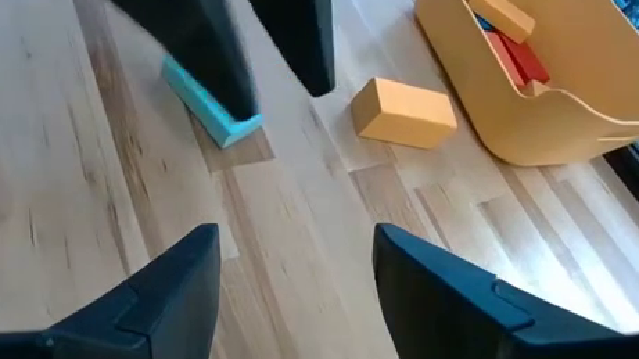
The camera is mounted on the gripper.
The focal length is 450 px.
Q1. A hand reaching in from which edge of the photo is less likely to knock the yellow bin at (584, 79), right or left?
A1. left

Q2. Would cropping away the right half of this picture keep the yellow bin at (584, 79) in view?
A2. no

